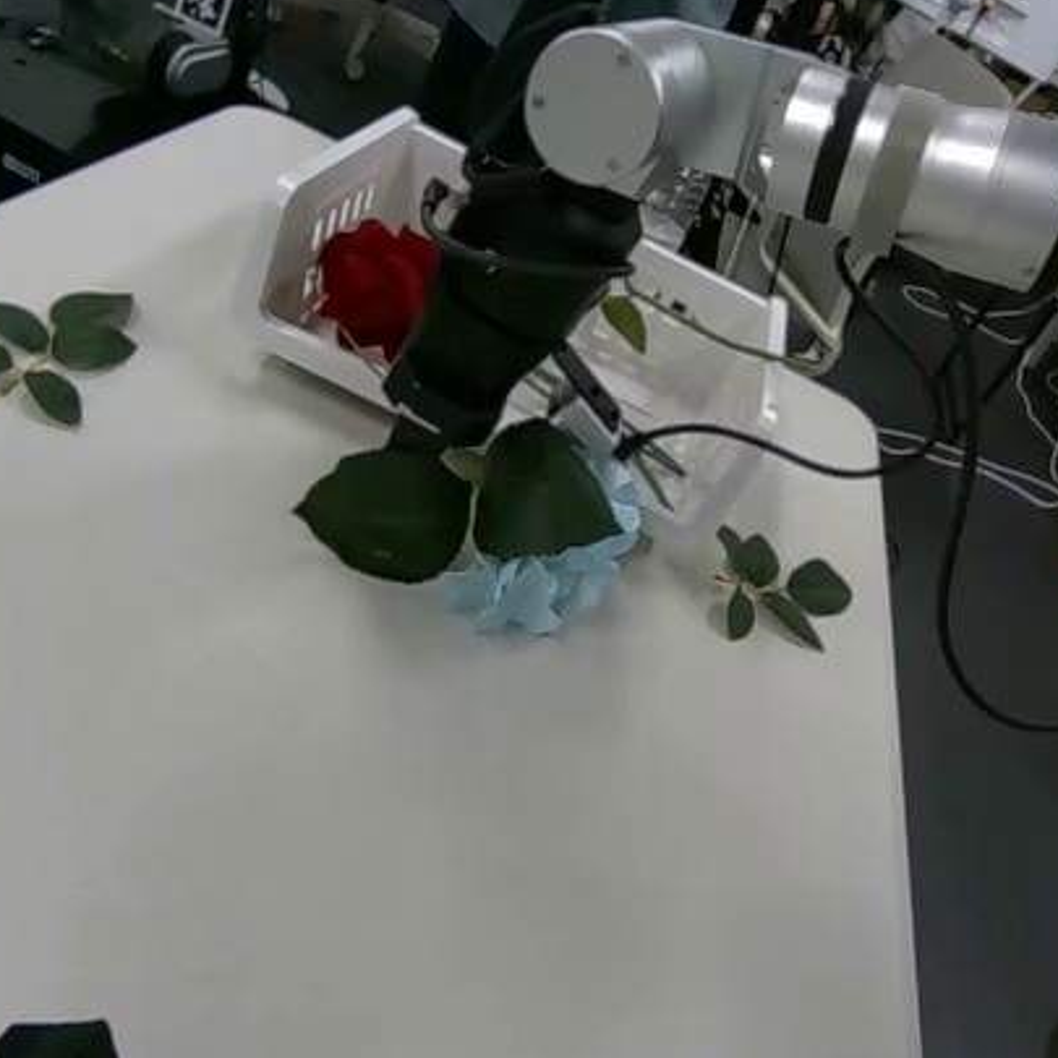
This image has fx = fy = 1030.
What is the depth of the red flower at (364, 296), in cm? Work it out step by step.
True size ≈ 9.4 cm
Opposite edges: (346, 347), (389, 228)
Size in the image = √((389 - 346)² + (347 - 228)²) = 127 px
Depth = focal length · true size / size in the image = 1030 · 9.4 / 127 = 76.2 cm
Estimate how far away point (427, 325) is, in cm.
54.0
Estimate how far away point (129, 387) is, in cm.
63.7
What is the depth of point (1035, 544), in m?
2.791
